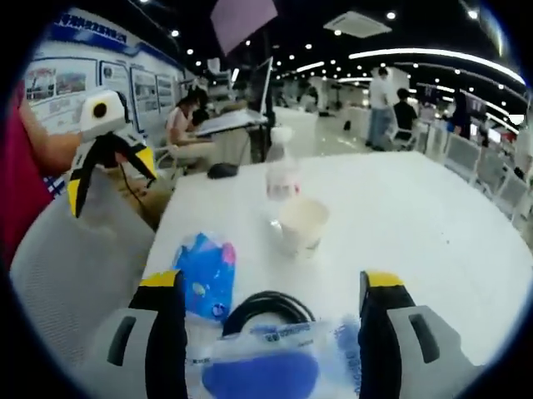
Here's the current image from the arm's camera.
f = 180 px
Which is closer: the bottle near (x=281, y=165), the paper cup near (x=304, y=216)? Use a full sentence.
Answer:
In the comparison between the bottle near (x=281, y=165) and the paper cup near (x=304, y=216), the closer to the camera is the paper cup.
